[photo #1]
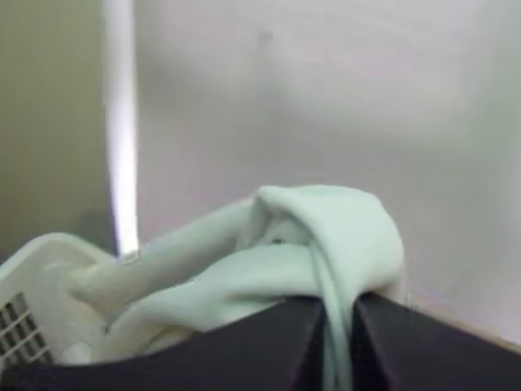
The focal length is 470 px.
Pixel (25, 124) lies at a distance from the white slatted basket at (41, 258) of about 34 cm.
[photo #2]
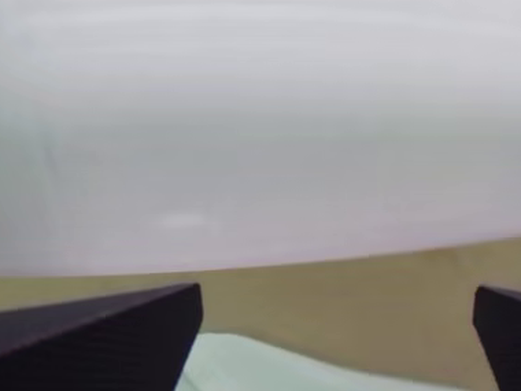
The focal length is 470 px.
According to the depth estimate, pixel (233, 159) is 45 cm from the camera.
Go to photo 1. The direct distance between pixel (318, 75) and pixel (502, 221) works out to 29 cm.
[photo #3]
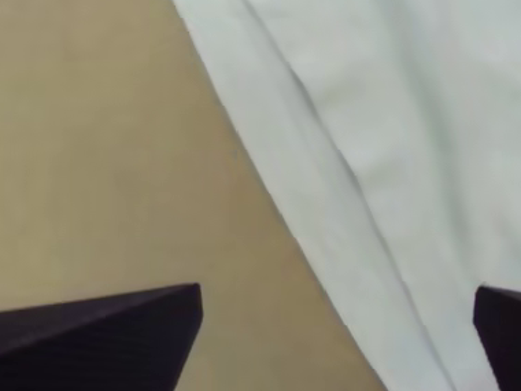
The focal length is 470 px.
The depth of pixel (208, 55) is 23 cm.
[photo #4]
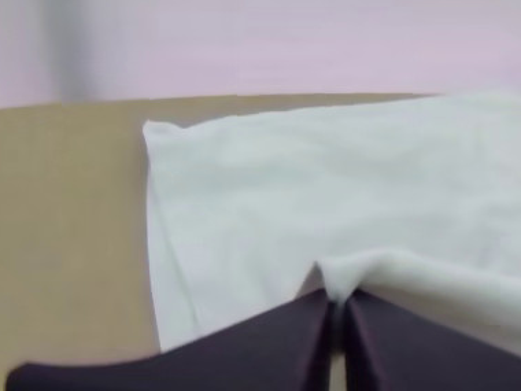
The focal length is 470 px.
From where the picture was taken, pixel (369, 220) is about 40 cm away.
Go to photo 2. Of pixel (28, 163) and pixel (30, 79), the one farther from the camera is pixel (28, 163).
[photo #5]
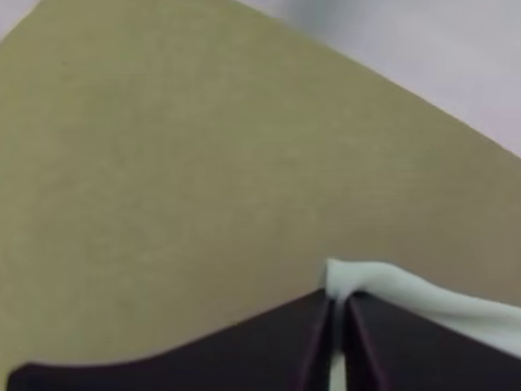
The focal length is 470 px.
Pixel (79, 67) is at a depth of 23 cm.
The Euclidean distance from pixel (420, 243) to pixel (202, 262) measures 10 cm.
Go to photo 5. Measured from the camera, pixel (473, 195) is 23 cm away.
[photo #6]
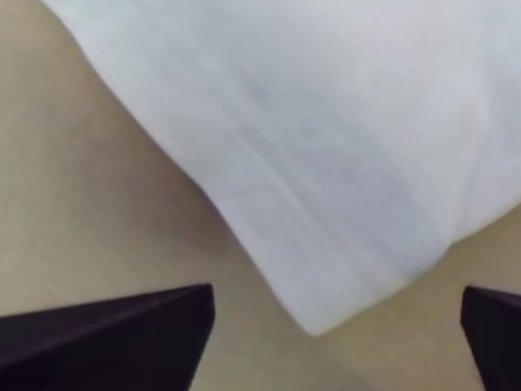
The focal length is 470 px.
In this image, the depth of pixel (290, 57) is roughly 13 cm.
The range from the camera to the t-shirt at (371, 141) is 13 cm.
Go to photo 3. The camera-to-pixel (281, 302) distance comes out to 22 cm.
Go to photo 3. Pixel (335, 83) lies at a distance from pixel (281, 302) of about 11 cm.
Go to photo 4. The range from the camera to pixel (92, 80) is 50 cm.
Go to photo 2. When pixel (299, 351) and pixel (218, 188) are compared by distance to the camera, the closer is pixel (299, 351).
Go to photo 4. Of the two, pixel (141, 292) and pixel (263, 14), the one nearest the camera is pixel (141, 292).
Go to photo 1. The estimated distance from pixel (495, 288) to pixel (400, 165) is 23 cm.
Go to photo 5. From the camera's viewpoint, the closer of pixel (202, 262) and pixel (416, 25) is pixel (202, 262).
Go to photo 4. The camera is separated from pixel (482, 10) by 51 cm.
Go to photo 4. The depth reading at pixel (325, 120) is 45 cm.
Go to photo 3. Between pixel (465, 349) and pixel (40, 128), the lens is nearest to pixel (465, 349).
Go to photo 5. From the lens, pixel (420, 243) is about 22 cm away.
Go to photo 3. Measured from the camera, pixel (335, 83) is 22 cm away.
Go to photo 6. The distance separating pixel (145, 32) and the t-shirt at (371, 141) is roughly 7 cm.
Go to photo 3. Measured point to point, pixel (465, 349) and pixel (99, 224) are 19 cm apart.
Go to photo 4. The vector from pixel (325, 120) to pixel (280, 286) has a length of 18 cm.
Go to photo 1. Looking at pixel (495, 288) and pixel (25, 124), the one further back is pixel (25, 124).
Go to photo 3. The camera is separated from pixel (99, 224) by 23 cm.
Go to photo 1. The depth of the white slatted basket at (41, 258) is 62 cm.
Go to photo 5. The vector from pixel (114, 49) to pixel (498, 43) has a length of 24 cm.
